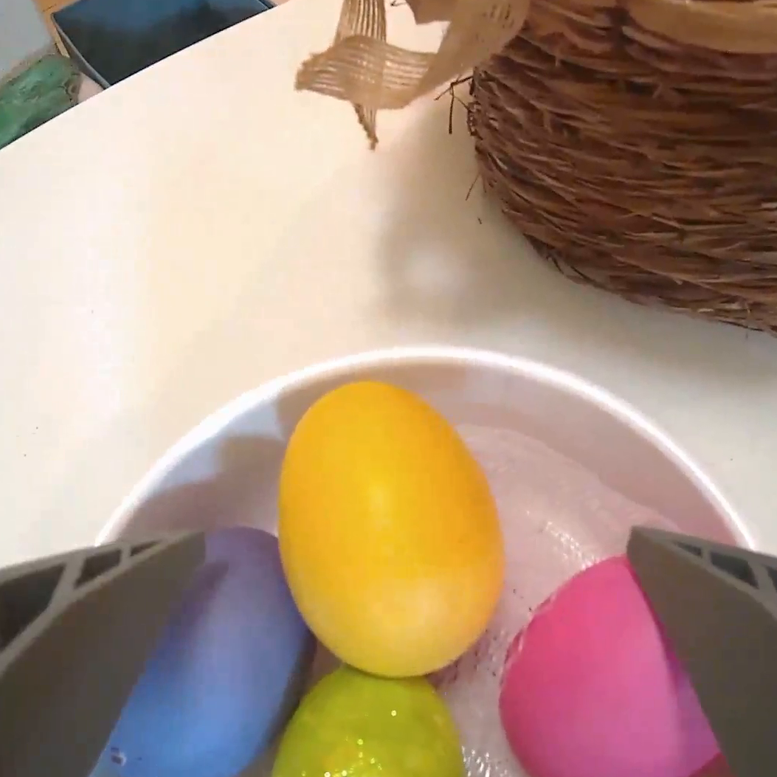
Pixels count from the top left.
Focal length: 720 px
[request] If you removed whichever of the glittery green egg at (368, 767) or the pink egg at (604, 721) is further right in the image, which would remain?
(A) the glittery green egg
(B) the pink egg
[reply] (A)
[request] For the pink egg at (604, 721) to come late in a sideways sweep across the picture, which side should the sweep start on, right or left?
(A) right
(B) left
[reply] (B)
